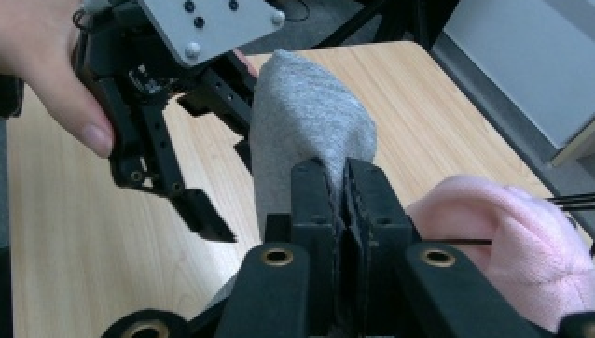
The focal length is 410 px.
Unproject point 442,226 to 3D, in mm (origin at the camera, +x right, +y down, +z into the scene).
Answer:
(96, 38, 267)

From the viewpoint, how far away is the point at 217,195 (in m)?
0.422

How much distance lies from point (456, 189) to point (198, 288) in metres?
0.236

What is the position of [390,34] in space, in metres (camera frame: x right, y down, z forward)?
(0.368, -0.530, 1.591)

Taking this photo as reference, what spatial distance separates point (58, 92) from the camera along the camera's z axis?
0.637ft

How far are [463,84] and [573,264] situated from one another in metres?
1.591

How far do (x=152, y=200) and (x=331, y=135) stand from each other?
325 mm

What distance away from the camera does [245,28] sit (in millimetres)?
185

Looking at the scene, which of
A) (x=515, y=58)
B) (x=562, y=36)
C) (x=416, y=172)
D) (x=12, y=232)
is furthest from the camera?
(x=515, y=58)

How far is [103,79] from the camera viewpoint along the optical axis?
197mm

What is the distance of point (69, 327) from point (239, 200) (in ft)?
0.604

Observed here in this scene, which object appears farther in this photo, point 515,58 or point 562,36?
point 515,58

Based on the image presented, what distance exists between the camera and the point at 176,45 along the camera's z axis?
16.8cm

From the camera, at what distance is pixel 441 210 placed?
26.1 centimetres

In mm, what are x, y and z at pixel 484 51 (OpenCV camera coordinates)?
(747, -471, 1608)

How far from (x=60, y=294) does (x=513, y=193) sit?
34.7cm

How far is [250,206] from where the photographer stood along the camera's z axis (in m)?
0.422

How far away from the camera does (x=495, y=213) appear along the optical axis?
0.732 ft

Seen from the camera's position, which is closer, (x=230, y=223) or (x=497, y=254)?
(x=497, y=254)

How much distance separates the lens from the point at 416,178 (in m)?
0.494

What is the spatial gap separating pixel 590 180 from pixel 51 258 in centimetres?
167.5

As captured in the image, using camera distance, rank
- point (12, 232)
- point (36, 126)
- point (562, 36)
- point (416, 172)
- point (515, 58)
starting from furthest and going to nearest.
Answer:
point (515, 58) → point (562, 36) → point (416, 172) → point (36, 126) → point (12, 232)

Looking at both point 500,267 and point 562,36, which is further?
point 562,36
